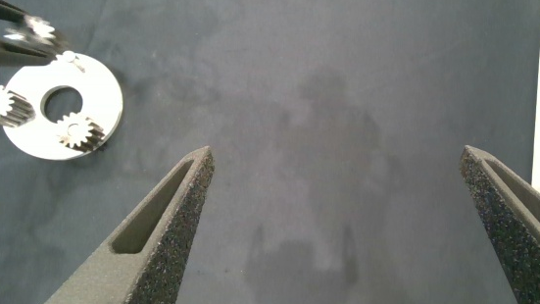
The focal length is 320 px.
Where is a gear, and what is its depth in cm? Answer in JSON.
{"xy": [12, 112], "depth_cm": 36.5}
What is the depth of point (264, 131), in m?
0.41
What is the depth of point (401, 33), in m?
0.44
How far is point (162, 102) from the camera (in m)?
0.40
